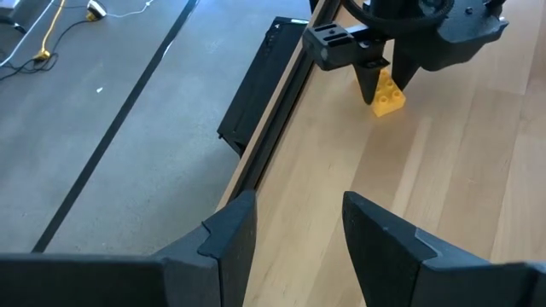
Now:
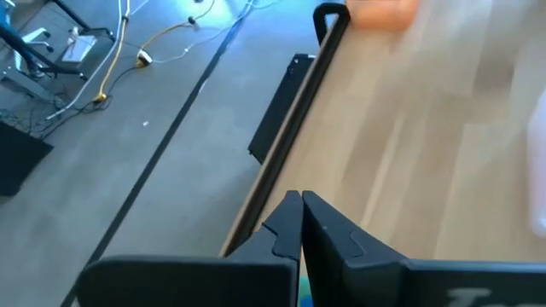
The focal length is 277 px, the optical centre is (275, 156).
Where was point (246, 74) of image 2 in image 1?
[218, 37]
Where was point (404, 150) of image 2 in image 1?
[433, 168]
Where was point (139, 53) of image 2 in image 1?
[89, 3]
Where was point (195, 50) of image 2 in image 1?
[159, 5]
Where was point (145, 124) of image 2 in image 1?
[99, 90]
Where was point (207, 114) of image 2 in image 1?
[173, 82]
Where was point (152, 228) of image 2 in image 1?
[109, 212]
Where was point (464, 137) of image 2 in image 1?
[516, 155]
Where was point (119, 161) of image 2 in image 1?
[68, 133]
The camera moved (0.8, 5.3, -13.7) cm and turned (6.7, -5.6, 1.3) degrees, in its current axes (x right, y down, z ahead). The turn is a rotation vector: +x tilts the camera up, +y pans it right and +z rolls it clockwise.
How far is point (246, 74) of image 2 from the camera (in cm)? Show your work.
In image 1: (218, 37)
Lens distortion: small
Without the rotation = (218, 37) rotated by (-6.7, 5.6, -1.3) degrees = (245, 76)
Disparity in y = 76 - 74 = 2 px, too small to triangulate
Depth by eye: about 185.2 cm
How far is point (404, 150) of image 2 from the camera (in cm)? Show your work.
In image 1: (433, 168)
Lens distortion: small
Without the rotation = (433, 168) rotated by (-6.7, 5.6, -1.3) degrees = (474, 198)
Disparity in x = 474 - 404 = 70 px
Pixels from centre = 474 - 275 = 199 px
Depth = (focal length * move right - pixels from centre * move ahead) / disparity = (277 * 0.8 - 199 * (-13.7)) / 70 = (221.6 - (-2726.3)) / 70 = 2947.9 / 70 = 42.1 cm
